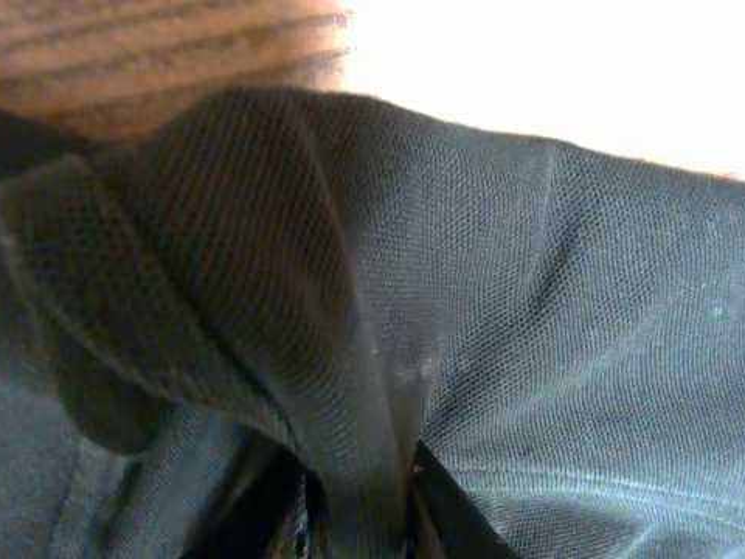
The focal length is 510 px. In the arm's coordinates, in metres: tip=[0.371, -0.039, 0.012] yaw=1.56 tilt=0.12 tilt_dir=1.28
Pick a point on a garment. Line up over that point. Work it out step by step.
Garment: pixel (554, 326)
Spot straight below the gripper: (354, 459)
Error right in the image ~ 0.045 m
Error up in the image ~ 0.015 m
Image right, in the arm's axes = (cos(yaw), sin(yaw)) = (cos(1.56), sin(1.56)) = (0.011, 1.000)
Image up, in the arm's axes = (-sin(yaw), cos(yaw)) = (-1.000, 0.011)
Move = error right * image right + error up * image up = 0.045 * (0.011, 1.000) + 0.015 * (-1.000, 0.011) = (-0.015, 0.045) m
Target = tip + move = (0.371, -0.039) + (-0.015, 0.045) = (0.356, 0.006) m
Distance to move = sqrt((-0.015)**2 + 0.045**2) = 0.047 m
Lined up before the move (within 0.02 m)? 0.047 >= 0.02, so no
